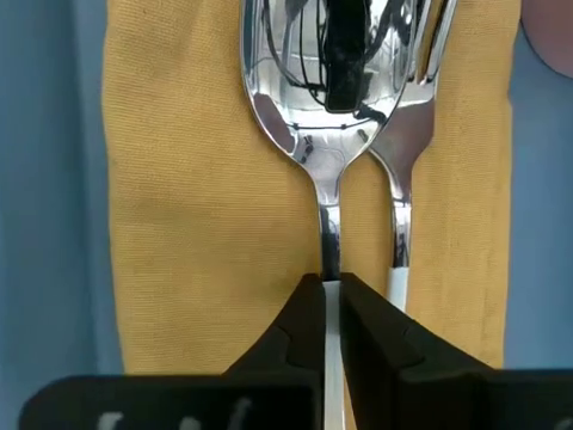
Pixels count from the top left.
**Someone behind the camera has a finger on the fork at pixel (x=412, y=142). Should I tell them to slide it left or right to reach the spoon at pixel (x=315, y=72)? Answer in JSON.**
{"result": "left"}

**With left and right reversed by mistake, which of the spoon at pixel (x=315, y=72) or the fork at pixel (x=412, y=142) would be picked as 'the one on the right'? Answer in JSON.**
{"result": "the spoon"}

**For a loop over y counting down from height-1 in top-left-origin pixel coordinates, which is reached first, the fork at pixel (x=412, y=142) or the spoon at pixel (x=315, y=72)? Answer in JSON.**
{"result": "the fork"}

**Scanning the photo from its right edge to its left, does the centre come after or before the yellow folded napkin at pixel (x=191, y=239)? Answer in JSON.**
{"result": "before"}

